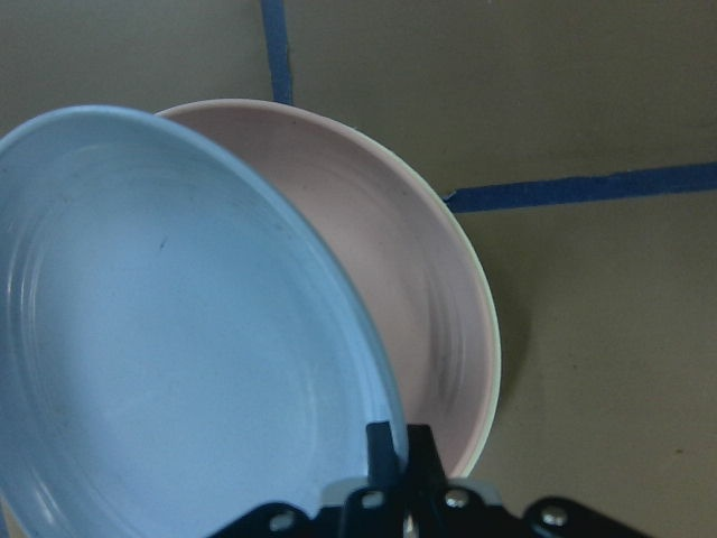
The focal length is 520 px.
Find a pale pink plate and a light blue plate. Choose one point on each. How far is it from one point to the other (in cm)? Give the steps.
Pale pink plate: pixel (401, 247), depth: about 21.4 cm
Light blue plate: pixel (195, 372), depth: about 19.0 cm
Gap in the image plane: about 9.0 cm
Depth gap = 21.4 - 19.0 = 2.4 cm
Total distance = sqrt(gap in the image plane^2 + depth gap^2) = sqrt(9.0^2 + 2.4^2) = 9.3 cm
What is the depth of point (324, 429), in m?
0.175
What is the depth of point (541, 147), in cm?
20.3
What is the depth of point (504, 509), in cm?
11.5
